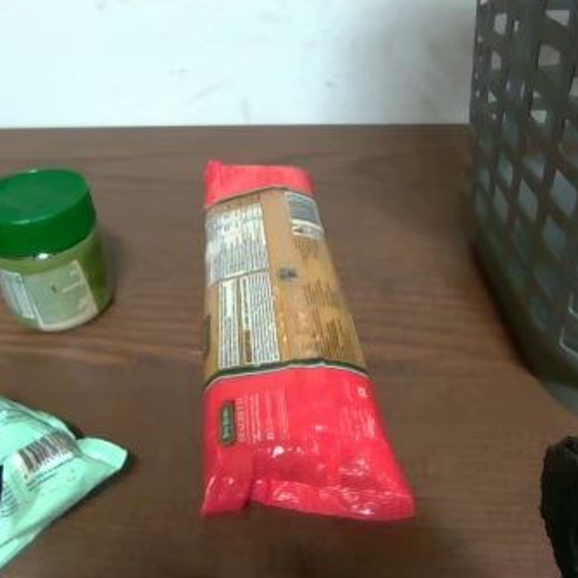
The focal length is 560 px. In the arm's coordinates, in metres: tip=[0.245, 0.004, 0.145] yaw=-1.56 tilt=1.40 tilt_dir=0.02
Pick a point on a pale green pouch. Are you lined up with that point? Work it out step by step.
Pale green pouch: pixel (54, 464)
Going straight down, the gripper lands: below the image
Offset right in the image ≈ -0.094 m
Offset up in the image ≈ 0.086 m
Image right, in the arm's axes = (cos(yaw), sin(yaw)) = (cos(-1.56), sin(-1.56)) = (0.011, -1.000)
Image up, in the arm's axes = (-sin(yaw), cos(yaw)) = (1.000, 0.011)
Move = offset right * image right + offset up * image up = -0.094 * (0.011, -1.000) + 0.086 * (1.000, 0.011) = (0.085, 0.095) m
Goal = tip + move = (0.245, 0.004) + (0.085, 0.095) = (0.330, 0.099) m
Distance to move = sqrt(0.085^2 + 0.095^2) = 0.127 m
Lined up (within 0.02 m)? 0.127 >= 0.02, so no
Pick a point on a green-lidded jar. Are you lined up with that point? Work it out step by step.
Green-lidded jar: pixel (31, 209)
Going straight down, the gripper lands: below the image
Offset right in the image ≈ -0.136 m
Offset up in the image ≈ 0.216 m
Image right, in the arm's axes = (cos(yaw), sin(yaw)) = (cos(-1.56), sin(-1.56)) = (0.011, -1.000)
Image up, in the arm's axes = (-sin(yaw), cos(yaw)) = (1.000, 0.011)
Move = offset right * image right + offset up * image up = -0.136 * (0.011, -1.000) + 0.216 * (1.000, 0.011) = (0.215, 0.138) m
Goal = tip + move = (0.245, 0.004) + (0.215, 0.138) = (0.460, 0.142) m
Distance to move = sqrt(0.215^2 + 0.138^2) = 0.255 m
Lined up (within 0.02 m)? 0.255 >= 0.02, so no
